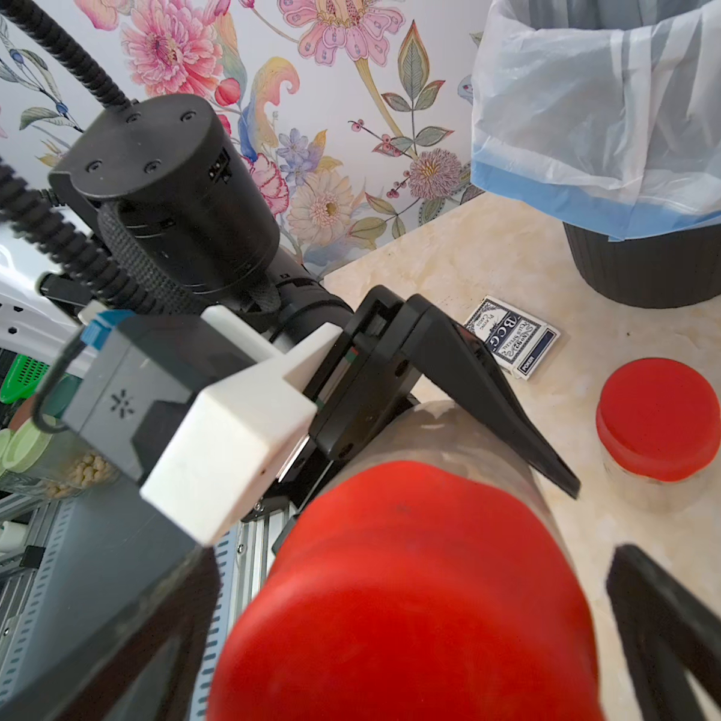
If the photo were flipped vertically, which side would the black bin @ [667, 271] be on, right or left? -> right
Which image half, left or right, should the arm drop a lid in so it is on the other side from the red lid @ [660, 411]? -> left
